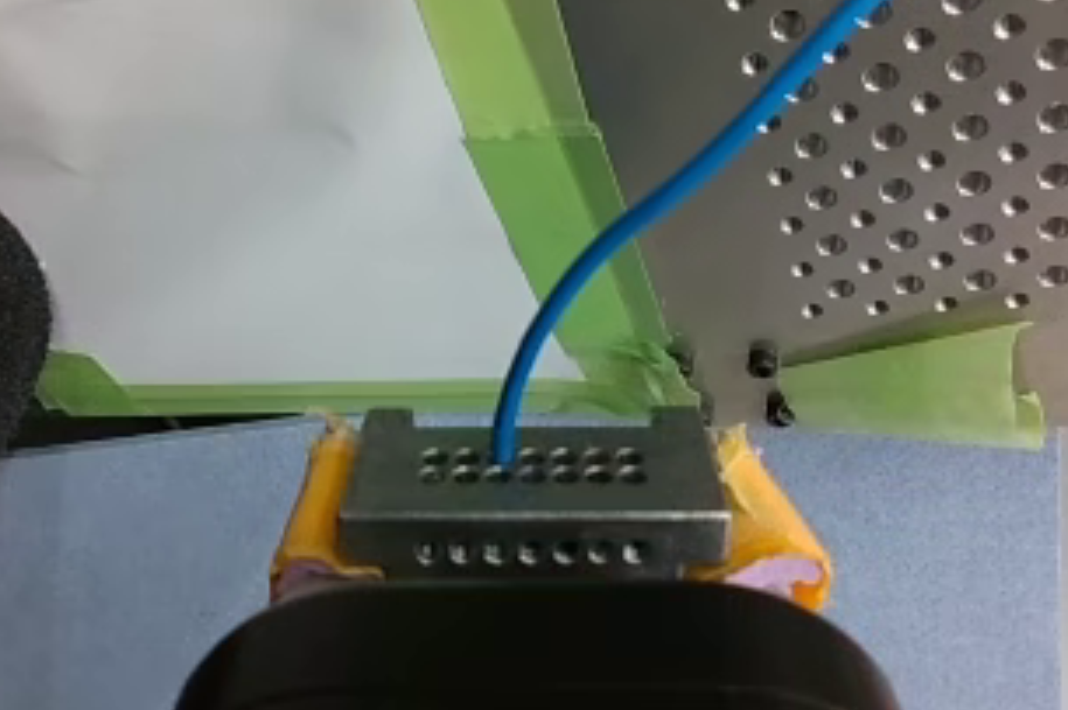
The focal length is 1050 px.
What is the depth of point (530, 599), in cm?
8.6
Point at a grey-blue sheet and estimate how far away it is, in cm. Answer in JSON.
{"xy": [106, 564], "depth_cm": 58.3}
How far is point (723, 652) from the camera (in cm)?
8.0
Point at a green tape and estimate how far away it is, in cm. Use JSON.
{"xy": [926, 389], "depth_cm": 35.0}
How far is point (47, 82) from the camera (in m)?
0.369
